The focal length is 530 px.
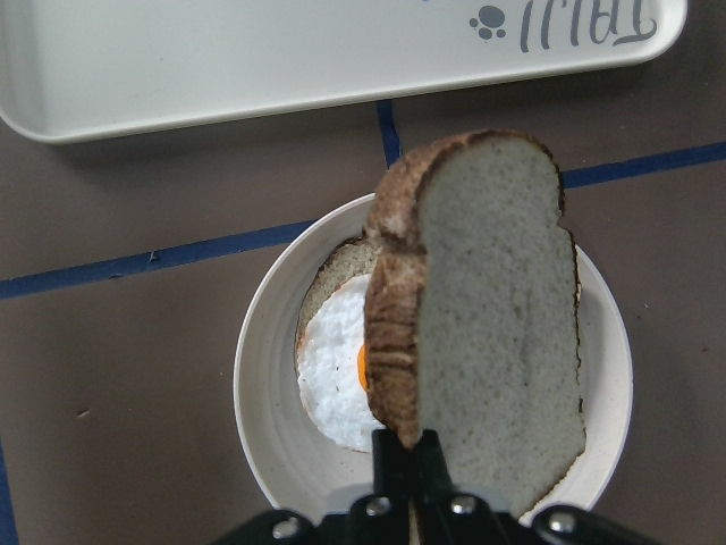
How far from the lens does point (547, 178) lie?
0.166m

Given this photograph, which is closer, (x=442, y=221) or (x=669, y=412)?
(x=442, y=221)

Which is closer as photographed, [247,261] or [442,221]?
[442,221]

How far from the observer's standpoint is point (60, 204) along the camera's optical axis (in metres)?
0.284

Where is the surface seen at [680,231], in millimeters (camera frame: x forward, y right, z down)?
(297, 177, -23)

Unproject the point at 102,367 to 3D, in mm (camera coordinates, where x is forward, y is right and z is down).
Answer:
(282, -140, 51)

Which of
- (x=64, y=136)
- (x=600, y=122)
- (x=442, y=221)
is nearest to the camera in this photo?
(x=442, y=221)

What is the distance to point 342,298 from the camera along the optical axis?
265 millimetres

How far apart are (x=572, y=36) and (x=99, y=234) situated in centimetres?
28.4

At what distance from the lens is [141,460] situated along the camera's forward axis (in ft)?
0.920

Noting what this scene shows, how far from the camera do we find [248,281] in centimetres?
28.7

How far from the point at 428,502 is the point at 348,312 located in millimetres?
149

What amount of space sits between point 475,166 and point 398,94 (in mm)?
155

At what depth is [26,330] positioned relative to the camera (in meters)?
0.281

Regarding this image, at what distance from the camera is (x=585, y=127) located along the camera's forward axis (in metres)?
0.297

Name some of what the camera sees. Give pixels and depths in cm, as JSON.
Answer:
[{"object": "plate", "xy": [255, 385], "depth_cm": 26.4}, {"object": "bread", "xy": [489, 351], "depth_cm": 15.8}, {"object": "fried egg", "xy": [335, 374], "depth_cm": 26.1}]

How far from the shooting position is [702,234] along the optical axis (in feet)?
0.976

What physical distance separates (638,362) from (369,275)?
0.160 metres
